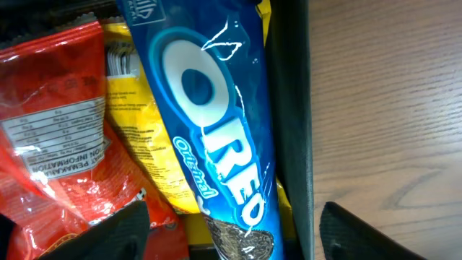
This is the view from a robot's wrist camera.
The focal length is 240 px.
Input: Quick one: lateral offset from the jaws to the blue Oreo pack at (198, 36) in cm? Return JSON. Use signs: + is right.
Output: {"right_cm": -1}
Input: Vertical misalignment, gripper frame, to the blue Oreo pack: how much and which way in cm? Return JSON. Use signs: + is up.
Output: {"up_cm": 7}
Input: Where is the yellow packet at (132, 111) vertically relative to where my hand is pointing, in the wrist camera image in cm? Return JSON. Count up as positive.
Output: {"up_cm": 3}
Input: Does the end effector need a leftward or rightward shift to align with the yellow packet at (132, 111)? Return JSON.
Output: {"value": "left"}
